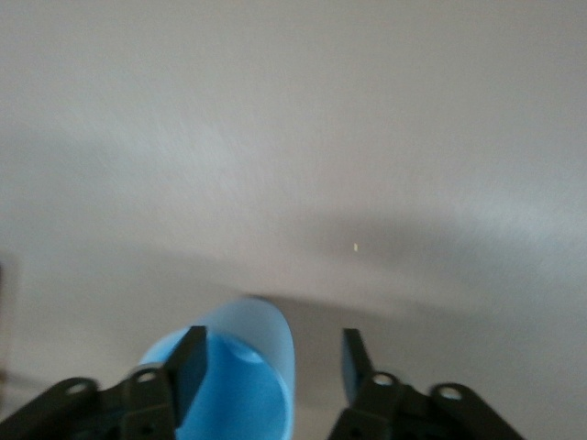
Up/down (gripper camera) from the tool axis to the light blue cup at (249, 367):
down
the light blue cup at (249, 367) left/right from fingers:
left by 0.025 m
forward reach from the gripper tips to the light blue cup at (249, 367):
0.096 m
